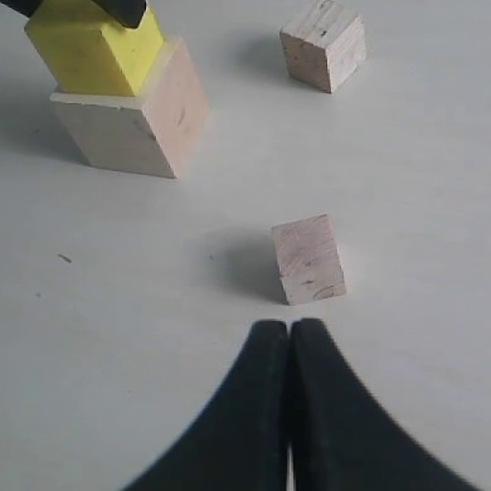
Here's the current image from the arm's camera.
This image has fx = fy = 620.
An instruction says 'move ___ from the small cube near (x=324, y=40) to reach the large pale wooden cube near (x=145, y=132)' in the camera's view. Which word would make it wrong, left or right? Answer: right
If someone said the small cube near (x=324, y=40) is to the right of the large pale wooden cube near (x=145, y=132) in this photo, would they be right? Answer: yes
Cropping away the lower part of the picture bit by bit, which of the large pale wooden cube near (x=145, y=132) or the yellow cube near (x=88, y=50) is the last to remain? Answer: the yellow cube
